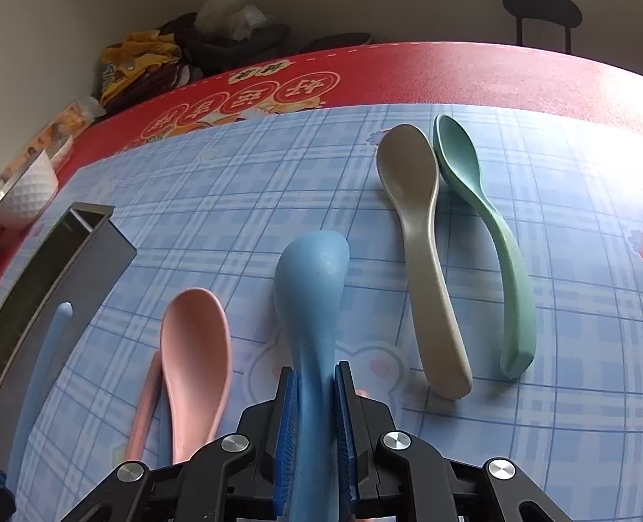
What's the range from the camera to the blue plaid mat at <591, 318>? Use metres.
I'd estimate 0.109 m.
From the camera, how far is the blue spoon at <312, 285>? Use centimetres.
13.1 cm from the camera.
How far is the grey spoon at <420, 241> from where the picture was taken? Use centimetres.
13.3 cm, roughly.
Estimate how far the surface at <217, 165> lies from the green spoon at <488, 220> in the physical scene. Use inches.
Close to 8.4 in.
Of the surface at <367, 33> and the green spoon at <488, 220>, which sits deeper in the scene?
The surface at <367, 33>, by depth.
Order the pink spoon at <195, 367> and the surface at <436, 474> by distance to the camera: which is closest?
The surface at <436, 474> is nearer.
